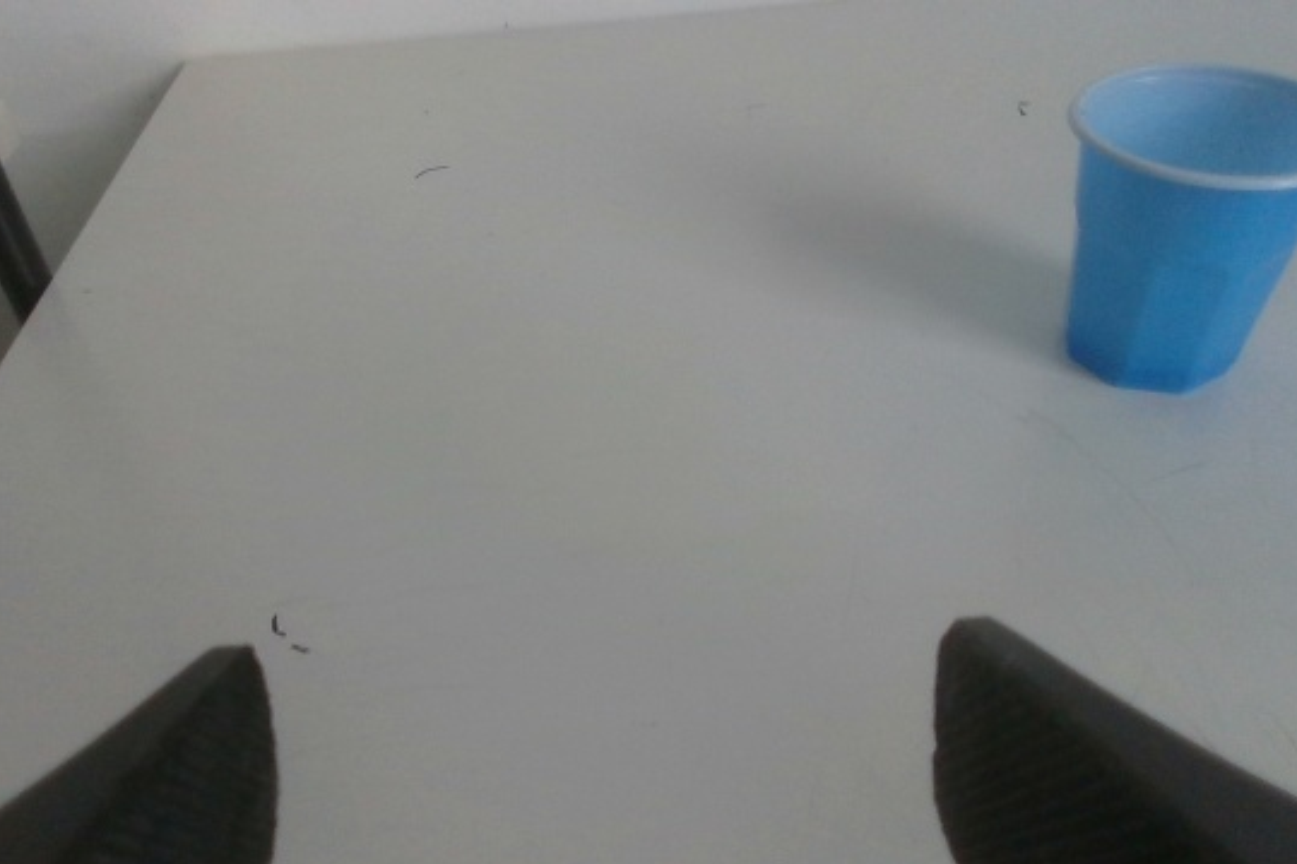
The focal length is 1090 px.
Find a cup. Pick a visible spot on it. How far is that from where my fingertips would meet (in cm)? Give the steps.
Where the fingertips would meet: at (612, 717), depth ~ 11.9 cm
Cup: at (1211, 140), depth ~ 32.3 cm
Ahead = object depth - fingertip depth = 32.3 - 11.9 = 20.4 cm
Right of the fingertips ~ 18.3 cm
Down from the fingertips ~ -11.8 cm
Total distance = sqrt(ahead**2 + right**2 + down**2) = sqrt(20.4**2 + 18.3**2 + (-11.8)**2) = 29.8 cm
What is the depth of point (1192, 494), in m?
0.302
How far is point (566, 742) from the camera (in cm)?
25.6
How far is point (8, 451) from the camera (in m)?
0.359
